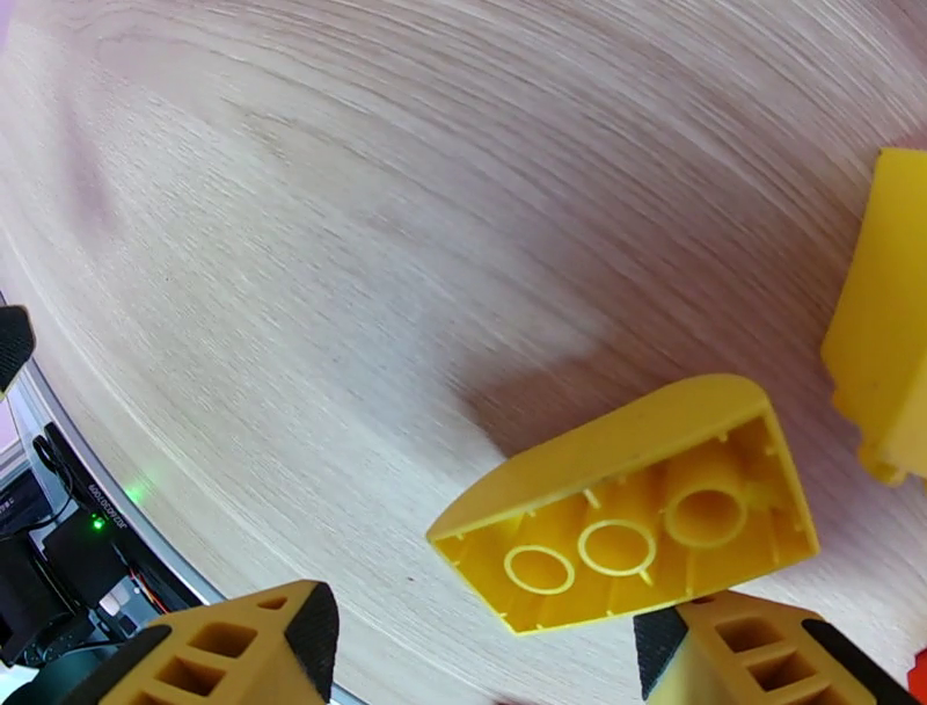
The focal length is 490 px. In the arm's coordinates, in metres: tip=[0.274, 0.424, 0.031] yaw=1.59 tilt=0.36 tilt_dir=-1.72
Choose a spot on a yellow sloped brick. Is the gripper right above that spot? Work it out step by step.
Yellow sloped brick: at (626, 533)
Where the gripper would land: (490, 608)
Offset right in the picture: about 0.023 m
Offset up in the picture: about 0.027 m
Picture right, in the arm's axes = (cos(yaw), sin(yaw)) = (cos(1.59), sin(1.59)) = (-0.019, 1.000)
Picture up, in the arm's axes = (-sin(yaw), cos(yaw)) = (-1.000, -0.019)
Move = offset right * picture right + offset up * picture up = 0.023 * (-0.019, 1.000) + 0.027 * (-1.000, -0.019) = (-0.027, 0.022) m
New position = tip + move = (0.274, 0.424) + (-0.027, 0.022) = (0.247, 0.446) m
Distance to move = sqrt((-0.027)^2 + 0.022^2) = 0.035 m
Lined up (within 0.02 m)? 0.035 >= 0.02, so no
